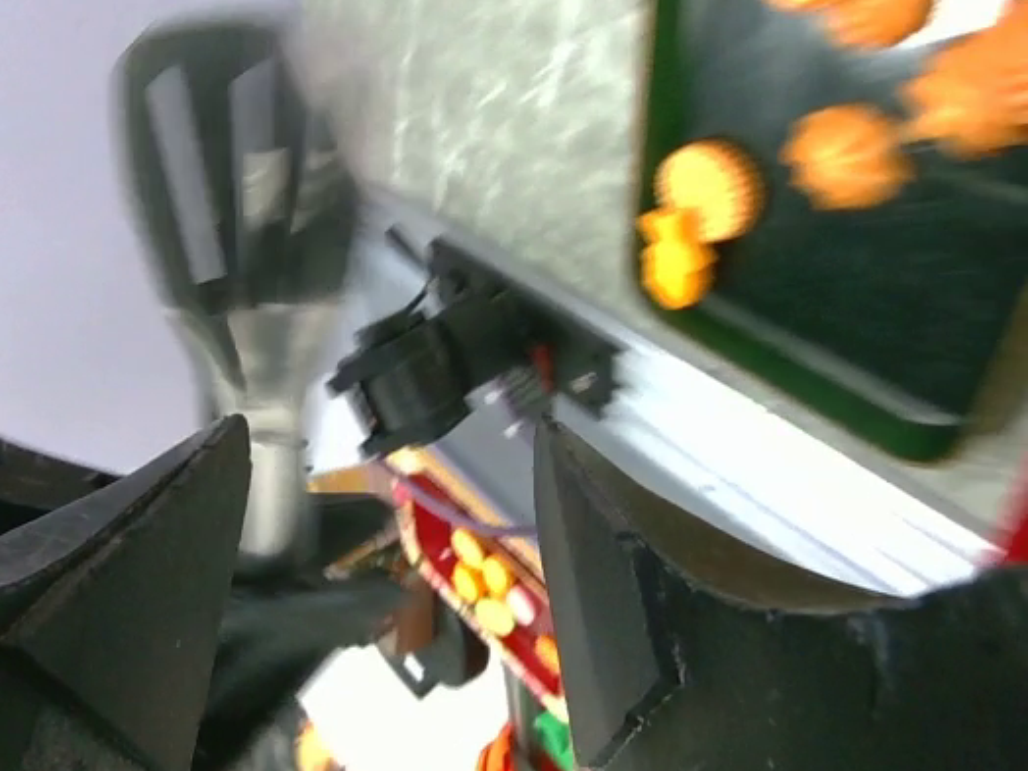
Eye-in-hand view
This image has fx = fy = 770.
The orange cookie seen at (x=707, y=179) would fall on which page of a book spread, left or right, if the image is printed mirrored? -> left
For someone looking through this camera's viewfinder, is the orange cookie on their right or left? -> right
